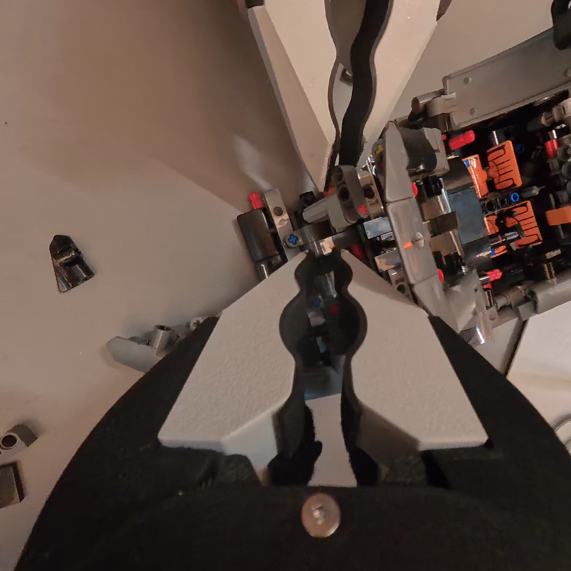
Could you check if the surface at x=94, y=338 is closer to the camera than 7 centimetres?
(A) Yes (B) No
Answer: B
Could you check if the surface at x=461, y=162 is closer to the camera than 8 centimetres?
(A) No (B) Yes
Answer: A
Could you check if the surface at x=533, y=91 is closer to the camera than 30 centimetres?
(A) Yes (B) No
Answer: A
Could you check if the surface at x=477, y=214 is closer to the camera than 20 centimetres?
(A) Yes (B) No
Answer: A
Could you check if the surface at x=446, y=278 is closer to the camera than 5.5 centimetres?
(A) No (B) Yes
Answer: A
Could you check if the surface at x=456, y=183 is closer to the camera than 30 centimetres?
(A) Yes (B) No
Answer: A
